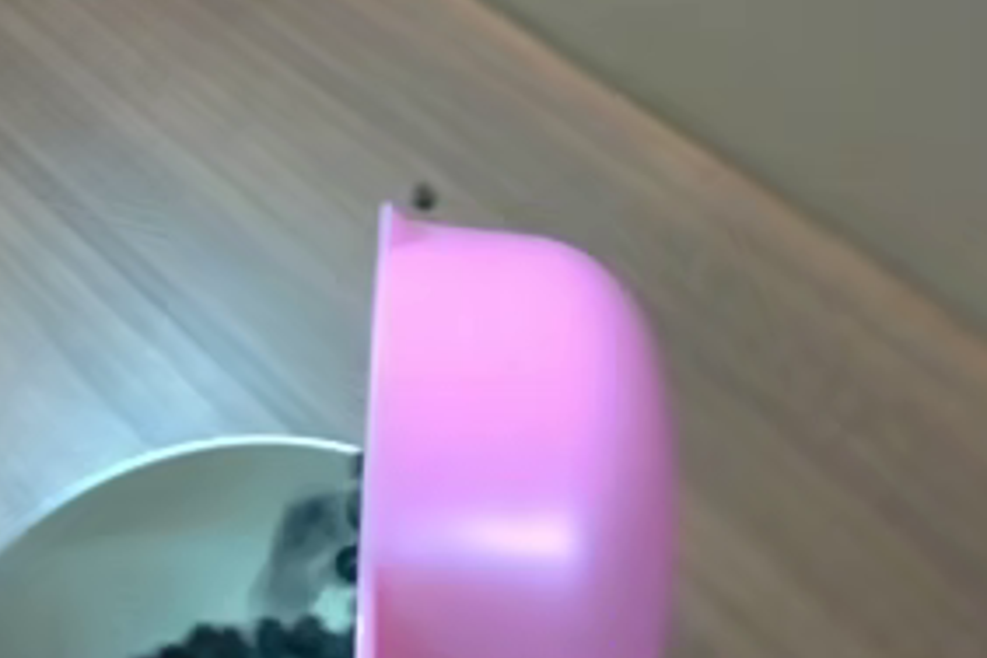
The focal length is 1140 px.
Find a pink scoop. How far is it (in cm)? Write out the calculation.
Position in the image: (519, 488)
Opposite edges: (366, 501), (674, 516)
Size in pixels = sqrt((674 - 366)^2 + (516 - 501)^2) = 308 px
True size: about 3.6 cm
Depth = focal length * true size / size in pixels = 1140 * 3.6 / 308 = 13.3 cm
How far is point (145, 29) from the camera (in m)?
0.58
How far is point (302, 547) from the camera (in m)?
0.32
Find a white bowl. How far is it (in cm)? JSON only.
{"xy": [131, 568], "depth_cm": 31.7}
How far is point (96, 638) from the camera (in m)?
0.32
